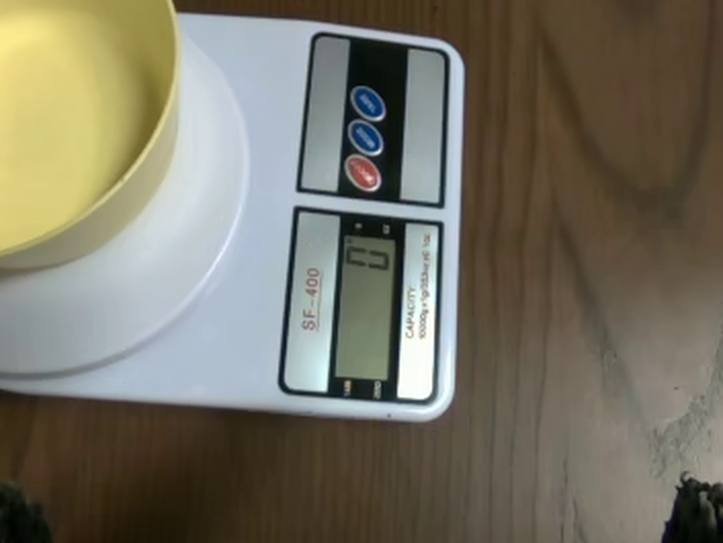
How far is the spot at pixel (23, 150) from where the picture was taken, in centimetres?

22.4 cm

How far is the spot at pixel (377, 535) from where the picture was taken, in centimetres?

23.5 cm

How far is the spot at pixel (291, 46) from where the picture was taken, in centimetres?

26.4 cm

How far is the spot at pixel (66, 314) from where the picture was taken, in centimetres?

21.5 cm

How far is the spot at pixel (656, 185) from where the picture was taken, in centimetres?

27.2 cm

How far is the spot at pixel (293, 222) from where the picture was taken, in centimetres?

24.5 cm

